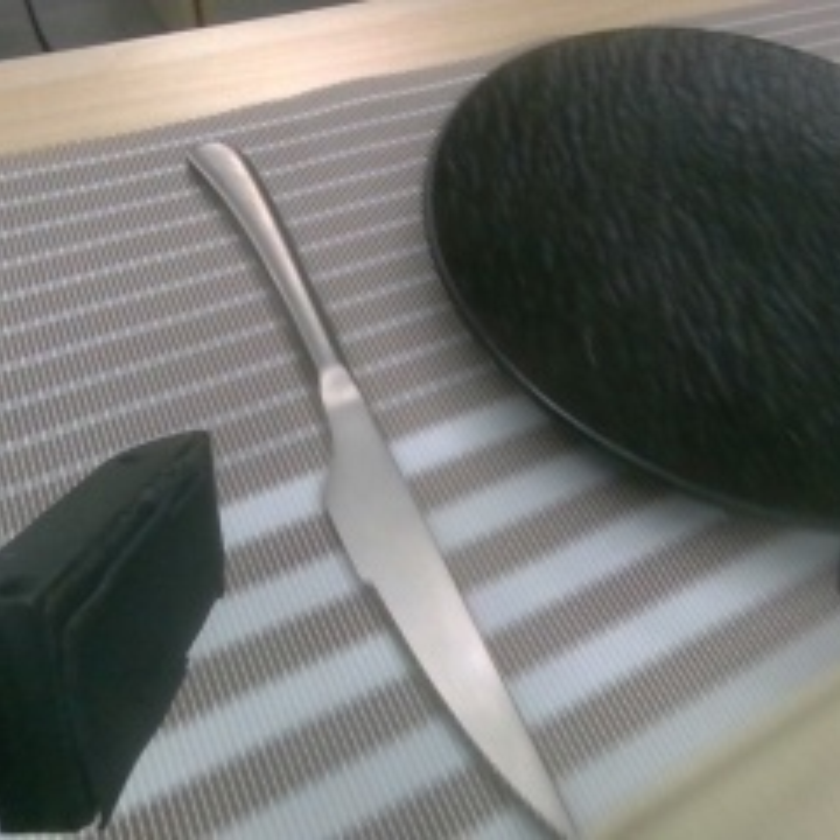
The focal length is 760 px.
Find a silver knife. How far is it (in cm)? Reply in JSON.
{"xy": [390, 502], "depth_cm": 19.1}
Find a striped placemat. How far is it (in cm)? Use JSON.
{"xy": [61, 299], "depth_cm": 21.6}
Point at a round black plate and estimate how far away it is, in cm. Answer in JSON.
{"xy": [764, 246], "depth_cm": 24.7}
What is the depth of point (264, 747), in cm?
15.8
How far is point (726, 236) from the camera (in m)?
0.25
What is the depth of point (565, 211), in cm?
24.3
